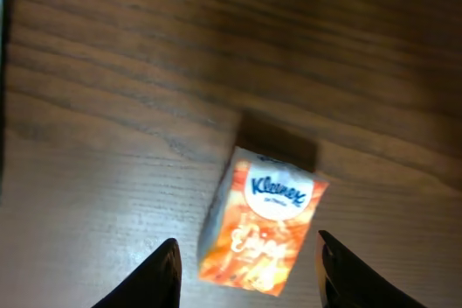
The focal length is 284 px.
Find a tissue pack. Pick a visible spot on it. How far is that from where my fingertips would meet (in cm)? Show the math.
Where the fingertips would meet: pixel (239, 261), depth ≈ 9.5 cm
Tissue pack: pixel (263, 222), depth ≈ 14.5 cm
Ahead = object depth − fingertip depth = 14.5 − 9.5 = 5.0 cm
Right of the fingertips ≈ 1.2 cm
Down from the fingertips ≈ -0.1 cm
Distance = √(ahead² + right² + down²) = √(5.0² + 1.2² + (-0.1)²) = 5.1 cm
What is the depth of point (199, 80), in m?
0.159
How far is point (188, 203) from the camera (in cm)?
17.3
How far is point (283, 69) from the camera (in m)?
0.163
